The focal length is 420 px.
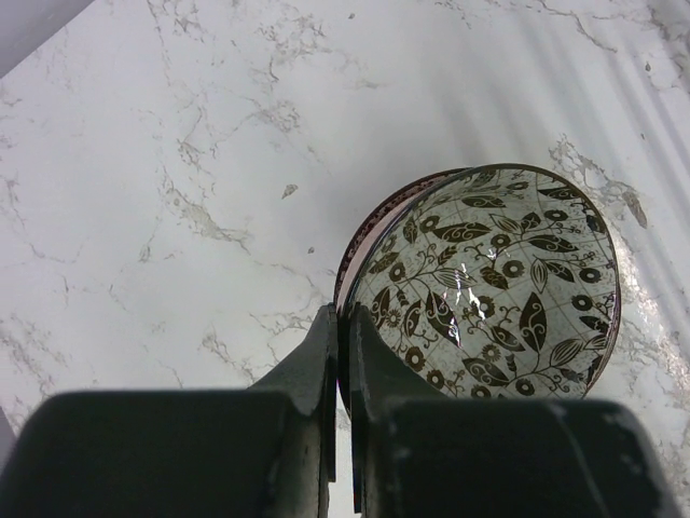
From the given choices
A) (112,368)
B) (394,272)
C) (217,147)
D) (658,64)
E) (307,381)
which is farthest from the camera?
(112,368)

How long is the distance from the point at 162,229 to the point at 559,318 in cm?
23.8

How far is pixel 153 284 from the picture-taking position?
283mm

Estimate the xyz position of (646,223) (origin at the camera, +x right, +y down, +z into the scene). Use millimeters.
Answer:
(150, -18, 213)

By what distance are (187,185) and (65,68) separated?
0.120 meters

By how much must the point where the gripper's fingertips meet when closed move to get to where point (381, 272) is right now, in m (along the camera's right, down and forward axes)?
(0.013, -0.014, 0.018)

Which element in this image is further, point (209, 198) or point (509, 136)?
point (209, 198)

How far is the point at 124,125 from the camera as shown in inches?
10.84

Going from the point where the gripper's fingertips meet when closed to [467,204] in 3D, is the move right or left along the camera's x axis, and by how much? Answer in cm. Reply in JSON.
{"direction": "right", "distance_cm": 4.9}

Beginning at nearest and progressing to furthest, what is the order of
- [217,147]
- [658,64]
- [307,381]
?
[307,381]
[658,64]
[217,147]

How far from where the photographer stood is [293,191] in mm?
254

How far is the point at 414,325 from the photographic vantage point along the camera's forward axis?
0.181m

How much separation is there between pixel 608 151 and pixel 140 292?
294 millimetres

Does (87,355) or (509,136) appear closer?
(509,136)

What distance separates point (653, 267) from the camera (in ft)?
0.703

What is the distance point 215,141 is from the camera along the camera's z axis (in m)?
0.262

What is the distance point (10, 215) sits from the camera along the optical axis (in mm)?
304

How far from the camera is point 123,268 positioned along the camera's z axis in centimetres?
28.7

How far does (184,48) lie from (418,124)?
0.505 ft

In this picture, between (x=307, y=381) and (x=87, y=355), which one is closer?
(x=307, y=381)

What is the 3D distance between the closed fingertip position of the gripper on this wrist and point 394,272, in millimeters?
34

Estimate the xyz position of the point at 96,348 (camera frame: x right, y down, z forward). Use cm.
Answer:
(-18.1, 6.2, 29.9)

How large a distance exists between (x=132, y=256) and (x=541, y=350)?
25.5 cm

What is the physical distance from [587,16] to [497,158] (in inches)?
3.14

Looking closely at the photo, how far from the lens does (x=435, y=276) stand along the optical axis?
183 mm

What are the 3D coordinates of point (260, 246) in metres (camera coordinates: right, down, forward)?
(-0.056, -0.008, 0.262)

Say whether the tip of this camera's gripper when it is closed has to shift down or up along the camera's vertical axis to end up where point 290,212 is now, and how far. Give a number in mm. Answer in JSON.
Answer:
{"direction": "up", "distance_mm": 48}
